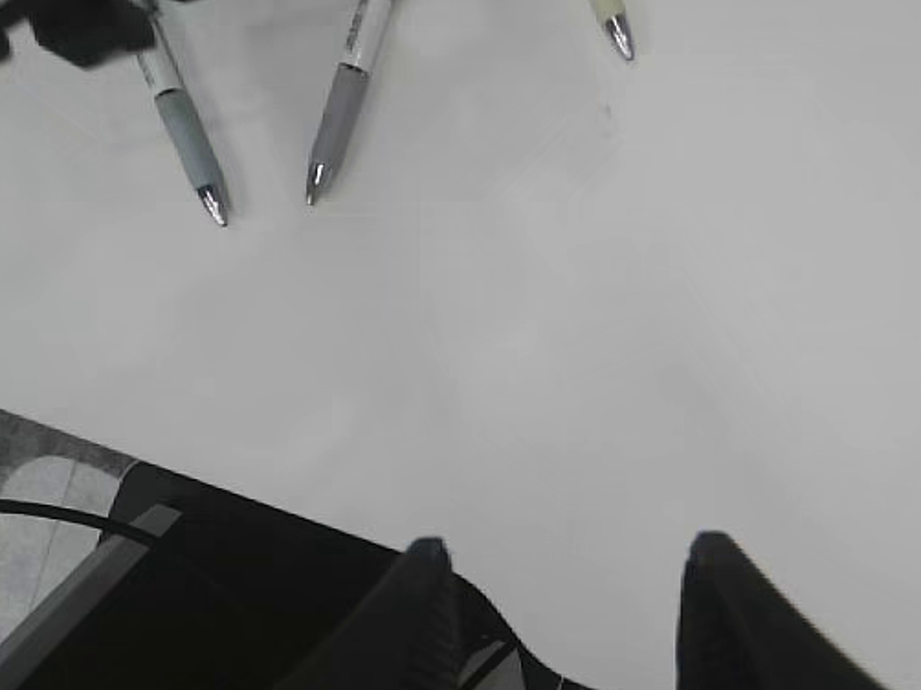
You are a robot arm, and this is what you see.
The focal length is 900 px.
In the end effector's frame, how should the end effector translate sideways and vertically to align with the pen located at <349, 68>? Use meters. left: 0.076 / up: 0.036
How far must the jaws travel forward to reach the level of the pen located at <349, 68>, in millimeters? 267
